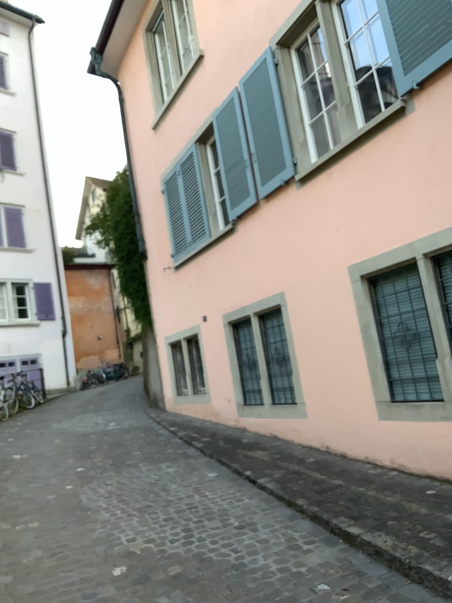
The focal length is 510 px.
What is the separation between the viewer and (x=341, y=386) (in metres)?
4.95

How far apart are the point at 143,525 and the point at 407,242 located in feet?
9.88

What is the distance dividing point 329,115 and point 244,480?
139 inches

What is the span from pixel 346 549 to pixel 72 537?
198cm

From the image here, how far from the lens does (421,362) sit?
412 centimetres

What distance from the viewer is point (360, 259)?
4.50m

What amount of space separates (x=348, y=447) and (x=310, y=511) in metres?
1.30

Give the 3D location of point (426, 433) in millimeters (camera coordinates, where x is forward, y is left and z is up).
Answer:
(4043, -1586, -1063)

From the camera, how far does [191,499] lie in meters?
4.33

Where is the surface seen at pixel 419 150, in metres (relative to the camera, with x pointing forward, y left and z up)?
(3.88, -1.47, 1.14)

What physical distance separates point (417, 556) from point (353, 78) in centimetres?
379

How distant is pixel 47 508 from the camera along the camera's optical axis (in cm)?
438

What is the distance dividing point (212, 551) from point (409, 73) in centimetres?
372

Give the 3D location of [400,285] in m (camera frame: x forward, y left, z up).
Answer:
(4.31, -1.47, 0.13)

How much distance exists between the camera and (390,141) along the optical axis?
13.6ft

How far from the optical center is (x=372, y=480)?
405 centimetres

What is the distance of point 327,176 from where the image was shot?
16.0ft

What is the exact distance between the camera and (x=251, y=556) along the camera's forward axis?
3.23 meters
